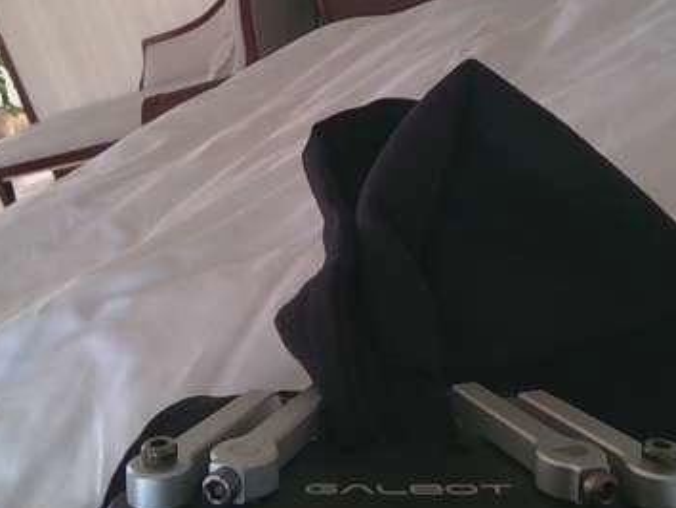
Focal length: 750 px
**The surface at (627, 392) or the surface at (50, 153), which one's closer?**
surface at (627, 392)

**What's nearer the camera in this picture, the surface at (382, 289) or the surface at (380, 62)?**
surface at (382, 289)

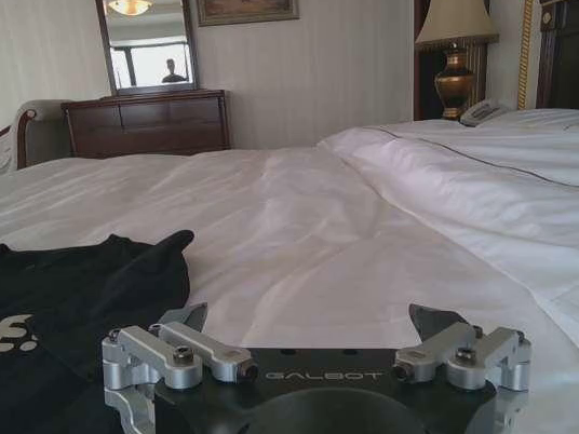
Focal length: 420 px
**The surface at (282, 121) or the shirt seen at (46, 310), which one's closer?**
shirt seen at (46, 310)

**What's nearer the camera in this picture, the surface at (535, 159) or the surface at (144, 317)?**
surface at (144, 317)

